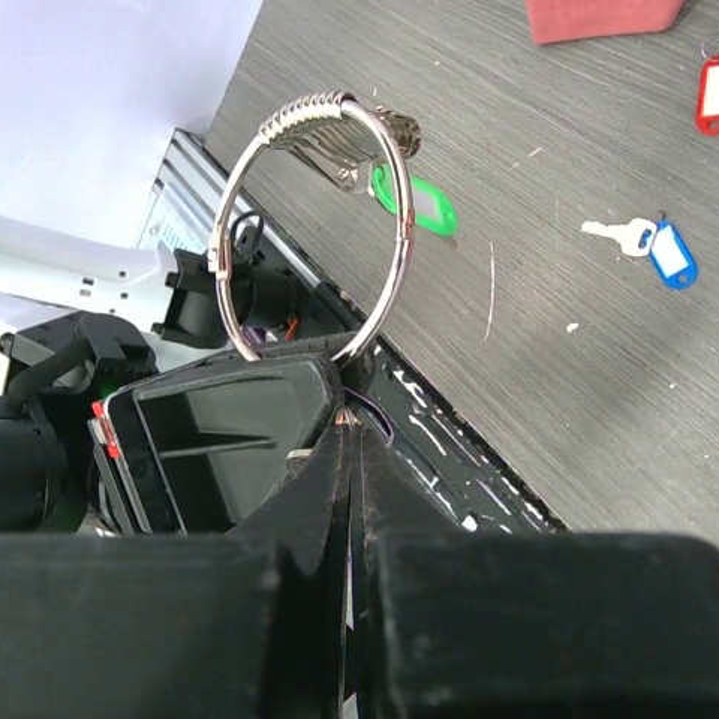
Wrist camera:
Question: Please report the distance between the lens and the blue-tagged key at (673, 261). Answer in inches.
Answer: 15.1

